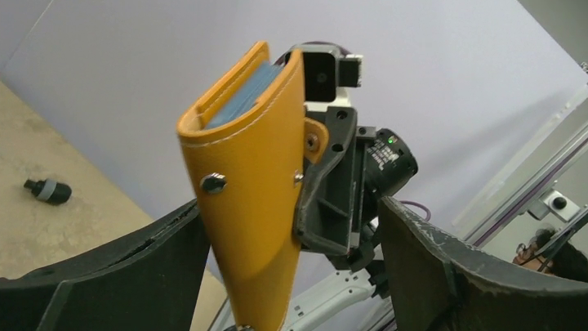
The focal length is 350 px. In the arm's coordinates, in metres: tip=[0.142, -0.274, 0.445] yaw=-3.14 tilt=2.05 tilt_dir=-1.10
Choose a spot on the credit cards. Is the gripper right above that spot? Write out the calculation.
Credit cards: at (243, 94)
Spot straight below the gripper: (292, 208)
Gap right in the image ≈ -0.042 m
Gap up in the image ≈ -0.024 m (measured parallel to the ground, though from here the point appears above the landing spot)
Image right, in the arm's axes = (cos(yaw), sin(yaw)) = (cos(-3.14), sin(-3.14)) = (-1.000, -0.002)
Image up, in the arm's axes = (-sin(yaw), cos(yaw)) = (0.002, -1.000)
Move = gap right · image right + gap up · image up = -0.042 · (-1.000, -0.002) + (-0.024) · (0.002, -1.000) = (0.042, 0.024) m
Goal = tip + move = (0.142, -0.274) + (0.042, 0.024) = (0.184, -0.250) m
Length of the move = √(0.042² + 0.024²) = 0.048 m
Lined up (within 0.02 m)? 0.048 ≥ 0.02, so no
